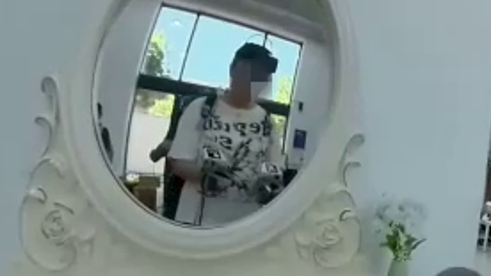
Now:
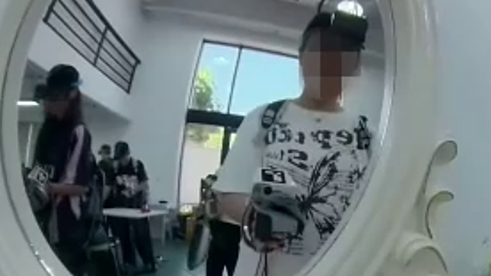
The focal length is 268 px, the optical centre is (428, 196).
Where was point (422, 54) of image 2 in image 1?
[348, 84]
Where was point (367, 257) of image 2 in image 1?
[308, 195]
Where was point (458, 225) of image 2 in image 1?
[364, 185]
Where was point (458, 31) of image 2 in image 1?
[378, 63]
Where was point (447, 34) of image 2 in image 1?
[370, 66]
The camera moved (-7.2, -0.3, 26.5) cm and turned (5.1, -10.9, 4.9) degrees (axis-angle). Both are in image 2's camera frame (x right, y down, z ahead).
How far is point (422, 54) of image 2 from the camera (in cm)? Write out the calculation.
Match in image 1: (348, 84)
Lens distortion: too large to triangulate
Estimated depth ≈ 29.8 cm
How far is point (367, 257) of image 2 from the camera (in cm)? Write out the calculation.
Match in image 1: (308, 195)
Lens distortion: too large to triangulate
Estimated depth ≈ 27.3 cm
